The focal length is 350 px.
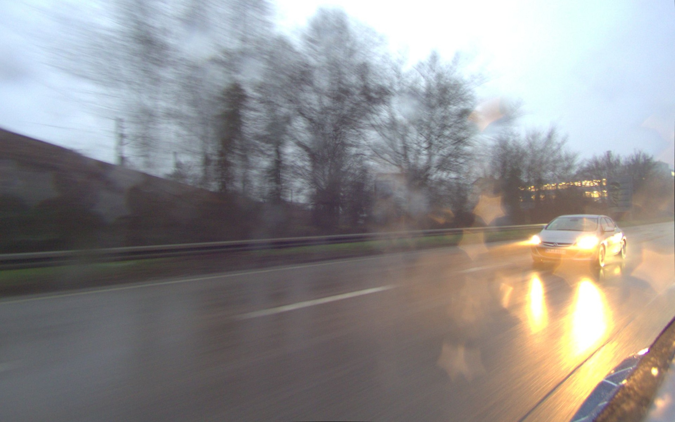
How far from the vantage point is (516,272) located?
28.3ft

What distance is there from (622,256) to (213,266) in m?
12.6

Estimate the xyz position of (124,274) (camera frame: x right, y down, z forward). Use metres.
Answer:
(-4.74, 1.47, 7.95)

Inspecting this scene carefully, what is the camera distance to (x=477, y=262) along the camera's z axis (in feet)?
34.0

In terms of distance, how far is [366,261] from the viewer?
10.6m

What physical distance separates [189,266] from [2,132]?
13722 millimetres

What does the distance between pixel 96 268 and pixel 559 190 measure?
45.1 m

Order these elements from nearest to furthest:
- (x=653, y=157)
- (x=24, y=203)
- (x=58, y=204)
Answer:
1. (x=24, y=203)
2. (x=58, y=204)
3. (x=653, y=157)

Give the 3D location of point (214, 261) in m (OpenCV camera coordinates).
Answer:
(-3.32, 1.47, 9.80)

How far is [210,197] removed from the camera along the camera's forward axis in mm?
15040

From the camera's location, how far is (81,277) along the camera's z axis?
297 inches

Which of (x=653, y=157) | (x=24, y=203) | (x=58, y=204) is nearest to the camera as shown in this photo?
(x=24, y=203)

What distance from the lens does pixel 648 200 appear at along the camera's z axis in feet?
202

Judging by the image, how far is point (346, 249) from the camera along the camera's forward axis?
13.2 m

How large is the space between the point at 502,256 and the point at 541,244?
1.65 meters

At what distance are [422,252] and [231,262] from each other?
23.4ft

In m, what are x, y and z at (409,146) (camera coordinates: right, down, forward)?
(5.38, -4.11, 24.76)

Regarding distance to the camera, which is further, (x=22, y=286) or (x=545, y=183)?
(x=545, y=183)

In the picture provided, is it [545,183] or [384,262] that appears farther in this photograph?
[545,183]

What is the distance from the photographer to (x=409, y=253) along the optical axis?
1305 cm

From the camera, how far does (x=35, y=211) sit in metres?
9.36

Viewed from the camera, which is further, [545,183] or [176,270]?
[545,183]

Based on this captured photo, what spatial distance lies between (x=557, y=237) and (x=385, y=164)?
41.0ft
